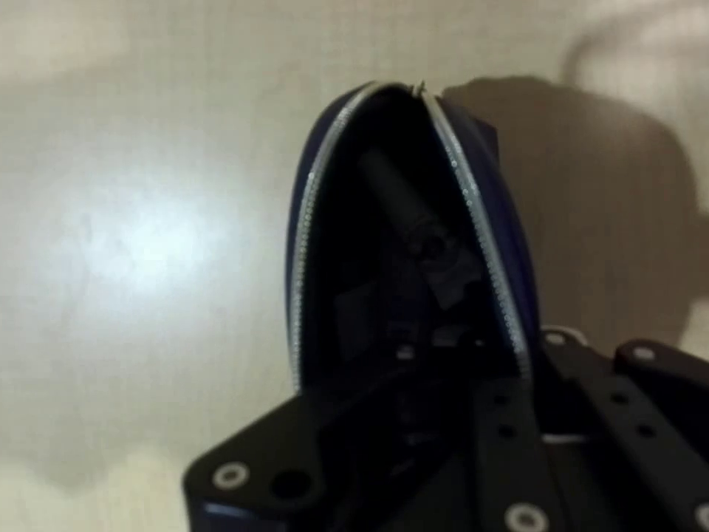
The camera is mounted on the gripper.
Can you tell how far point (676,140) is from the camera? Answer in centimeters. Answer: 23.3 centimeters
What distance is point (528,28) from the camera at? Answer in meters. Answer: 0.237 meters
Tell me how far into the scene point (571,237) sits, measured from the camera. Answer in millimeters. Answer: 246 millimeters
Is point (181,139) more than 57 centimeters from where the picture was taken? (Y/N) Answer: N
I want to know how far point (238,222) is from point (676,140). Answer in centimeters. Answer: 20.7 centimeters
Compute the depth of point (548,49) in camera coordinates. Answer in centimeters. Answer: 23.6 centimeters
